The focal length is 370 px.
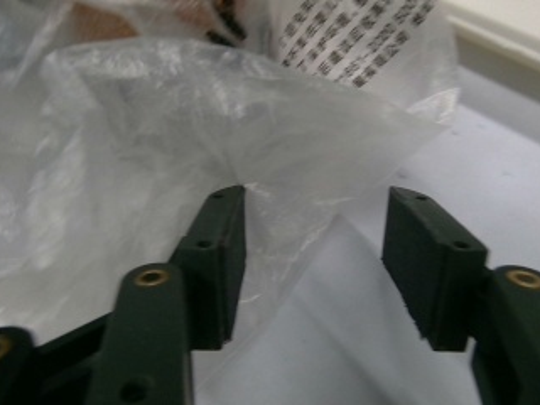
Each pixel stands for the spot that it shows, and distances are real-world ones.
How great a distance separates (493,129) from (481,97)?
0.051 ft

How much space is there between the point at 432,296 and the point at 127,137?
0.354ft

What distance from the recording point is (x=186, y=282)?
7.0cm

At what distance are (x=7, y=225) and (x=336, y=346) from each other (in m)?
0.10

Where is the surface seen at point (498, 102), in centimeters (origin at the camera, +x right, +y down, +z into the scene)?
(8.6, -3.8, 13.3)

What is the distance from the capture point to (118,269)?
4.10 inches

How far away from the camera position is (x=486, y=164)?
122 millimetres

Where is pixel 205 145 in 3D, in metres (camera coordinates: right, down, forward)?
(-0.021, -0.019, 0.122)

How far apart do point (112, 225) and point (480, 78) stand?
144mm

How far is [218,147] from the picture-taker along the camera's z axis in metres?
0.12

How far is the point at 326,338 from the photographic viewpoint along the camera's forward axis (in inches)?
4.06

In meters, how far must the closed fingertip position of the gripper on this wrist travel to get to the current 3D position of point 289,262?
0.02

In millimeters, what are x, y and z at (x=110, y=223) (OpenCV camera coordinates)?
(-48, 6, 112)

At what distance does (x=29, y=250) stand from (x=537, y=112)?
0.574 feet

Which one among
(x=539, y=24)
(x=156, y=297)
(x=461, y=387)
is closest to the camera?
(x=156, y=297)

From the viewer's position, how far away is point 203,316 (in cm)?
7.2

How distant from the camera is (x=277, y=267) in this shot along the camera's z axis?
3.92 inches

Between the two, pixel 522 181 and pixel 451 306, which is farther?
pixel 522 181

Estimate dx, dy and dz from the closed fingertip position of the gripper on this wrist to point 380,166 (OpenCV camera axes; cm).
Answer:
(2.0, -1.7, -0.2)

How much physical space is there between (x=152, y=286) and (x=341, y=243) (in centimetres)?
6.7

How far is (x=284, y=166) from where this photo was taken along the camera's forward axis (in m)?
0.11

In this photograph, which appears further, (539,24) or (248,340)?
(539,24)

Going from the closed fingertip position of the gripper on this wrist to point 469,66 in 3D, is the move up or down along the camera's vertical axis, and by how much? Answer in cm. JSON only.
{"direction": "up", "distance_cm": 6.1}

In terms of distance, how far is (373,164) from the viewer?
0.360 feet

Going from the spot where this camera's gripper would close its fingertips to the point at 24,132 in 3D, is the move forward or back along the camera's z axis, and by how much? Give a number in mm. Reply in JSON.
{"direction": "forward", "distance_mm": 25}

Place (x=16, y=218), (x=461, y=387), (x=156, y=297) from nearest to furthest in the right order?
(x=156, y=297) < (x=461, y=387) < (x=16, y=218)

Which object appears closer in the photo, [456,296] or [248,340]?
[456,296]
